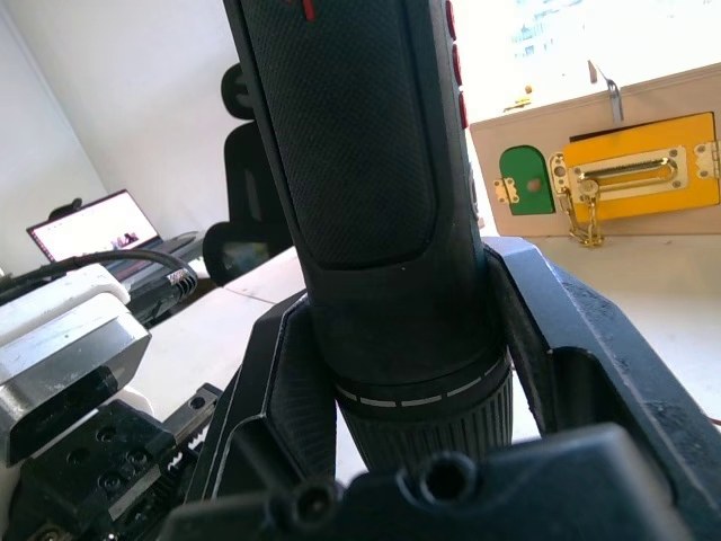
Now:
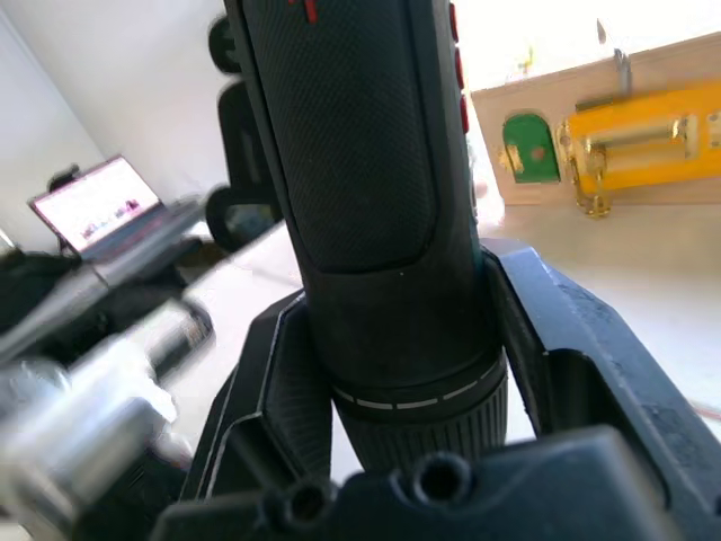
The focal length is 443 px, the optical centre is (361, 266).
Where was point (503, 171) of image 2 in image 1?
[499, 203]
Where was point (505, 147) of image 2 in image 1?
[501, 178]
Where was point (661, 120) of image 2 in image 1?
[651, 151]
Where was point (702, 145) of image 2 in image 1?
[691, 175]
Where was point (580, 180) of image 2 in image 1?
[574, 210]
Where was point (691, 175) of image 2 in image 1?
[682, 204]
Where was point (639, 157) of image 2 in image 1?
[631, 186]
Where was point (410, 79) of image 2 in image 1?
on the gripper
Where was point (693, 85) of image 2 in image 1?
[681, 117]
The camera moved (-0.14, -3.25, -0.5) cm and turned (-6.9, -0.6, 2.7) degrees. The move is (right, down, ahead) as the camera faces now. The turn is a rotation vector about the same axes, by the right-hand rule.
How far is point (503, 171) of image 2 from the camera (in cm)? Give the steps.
Match in image 1: (499, 203)
Lens distortion: small
Corrected for the turn = (499, 203) rotated by (6.9, 0.6, -2.7) degrees = (503, 140)
Shift in y = 140 - 171 = -31 px
Pixels from centre = 140 - 266 = -126 px
Depth = (focal length * move down - pixels from centre * move ahead) / shift = (443 * (-3.25) - (-126) * (-0.5)) / (-31) = (-1439.75 - 63) / (-31) = -1502.75 / (-31) = 48.5 cm
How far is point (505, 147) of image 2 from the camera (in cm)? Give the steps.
Match in image 1: (501, 178)
Lens distortion: small
Corrected for the turn = (501, 178) rotated by (6.9, 0.6, -2.7) degrees = (505, 114)
Shift in y = 114 - 147 = -33 px
Pixels from centre = 114 - 266 = -152 px
Depth = (focal length * move down - pixels from centre * move ahead) / shift = (443 * (-3.25) - (-152) * (-0.5)) / (-33) = (-1439.75 - 76) / (-33) = -1515.75 / (-33) = 45.9 cm
